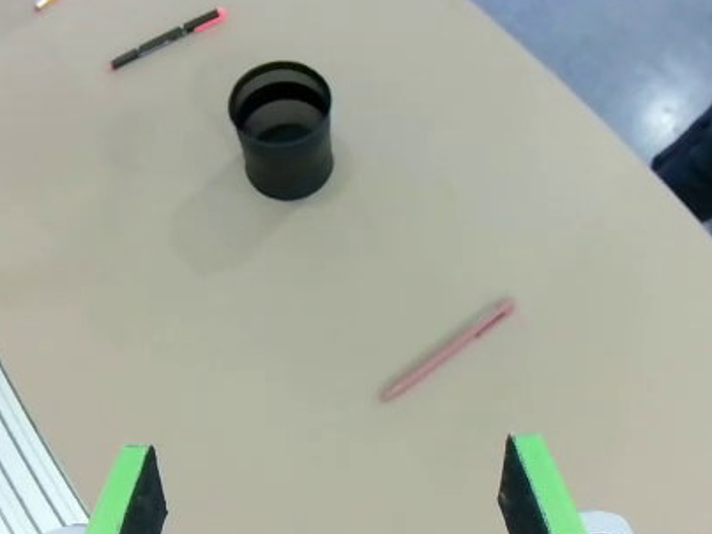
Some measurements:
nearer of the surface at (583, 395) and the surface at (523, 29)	The surface at (583, 395).
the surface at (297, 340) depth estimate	53.3 cm.
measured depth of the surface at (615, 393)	52.0 cm.
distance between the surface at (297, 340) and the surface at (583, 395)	24.9 cm.
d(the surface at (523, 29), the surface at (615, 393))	159.2 cm.
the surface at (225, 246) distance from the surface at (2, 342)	22.8 cm.
